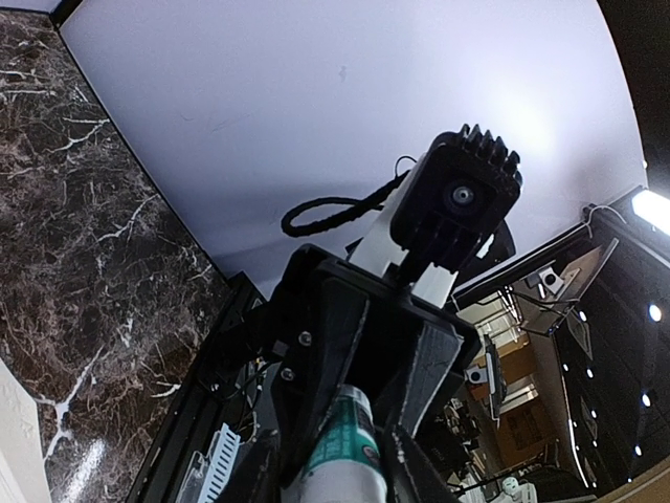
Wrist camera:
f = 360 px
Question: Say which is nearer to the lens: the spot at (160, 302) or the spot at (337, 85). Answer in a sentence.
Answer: Between the spot at (160, 302) and the spot at (337, 85), the one more in the foreground is the spot at (160, 302).

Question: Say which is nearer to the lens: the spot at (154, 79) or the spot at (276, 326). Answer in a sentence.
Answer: Between the spot at (154, 79) and the spot at (276, 326), the one more in the foreground is the spot at (276, 326).

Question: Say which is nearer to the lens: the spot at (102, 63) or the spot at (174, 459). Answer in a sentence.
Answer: Between the spot at (102, 63) and the spot at (174, 459), the one more in the foreground is the spot at (174, 459).

